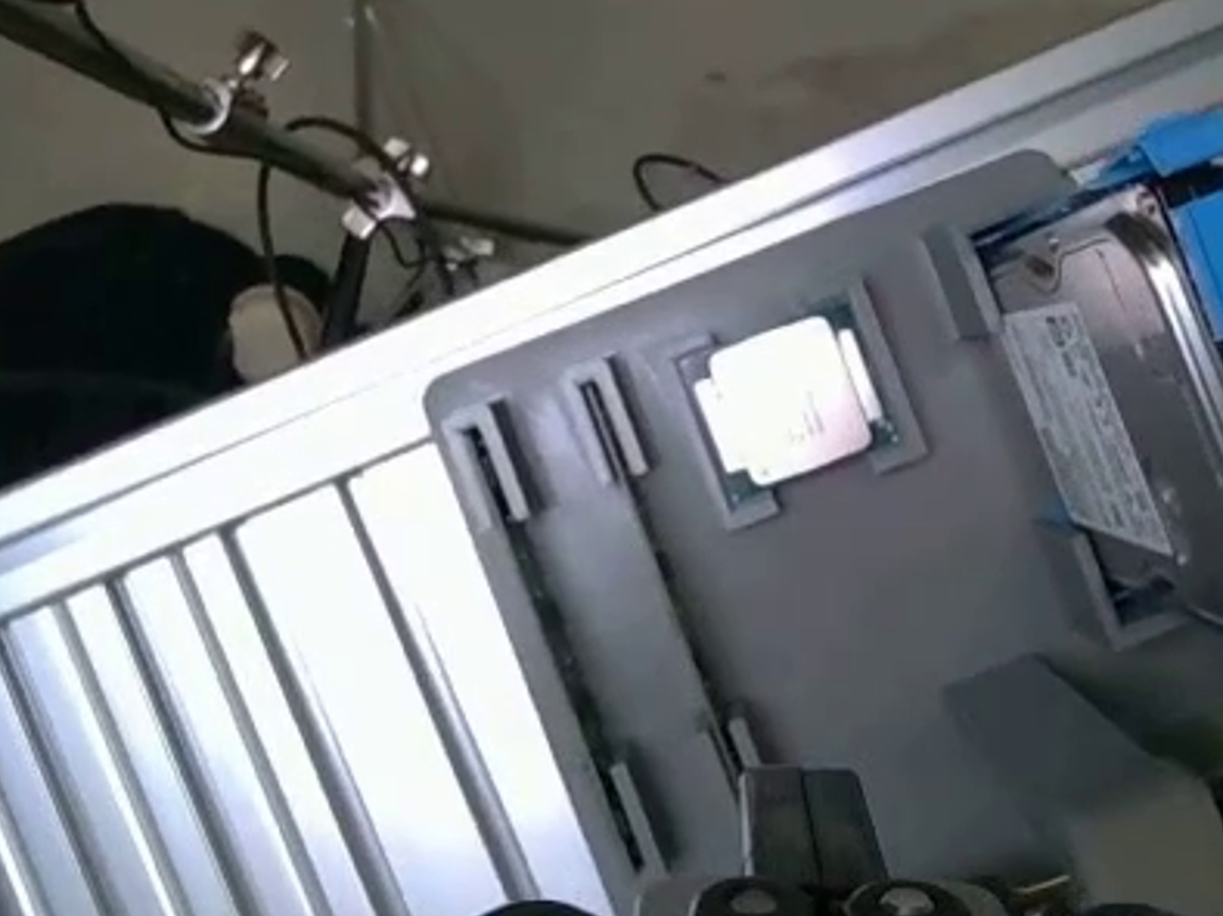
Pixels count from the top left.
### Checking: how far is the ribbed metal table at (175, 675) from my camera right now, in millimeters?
About 376 mm.

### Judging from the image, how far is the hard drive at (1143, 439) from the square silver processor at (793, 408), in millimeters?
About 116 mm.

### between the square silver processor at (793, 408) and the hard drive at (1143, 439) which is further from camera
The square silver processor.

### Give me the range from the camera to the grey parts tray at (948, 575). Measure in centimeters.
About 36.9 cm.

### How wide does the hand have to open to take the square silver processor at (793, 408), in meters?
About 0.050 m.

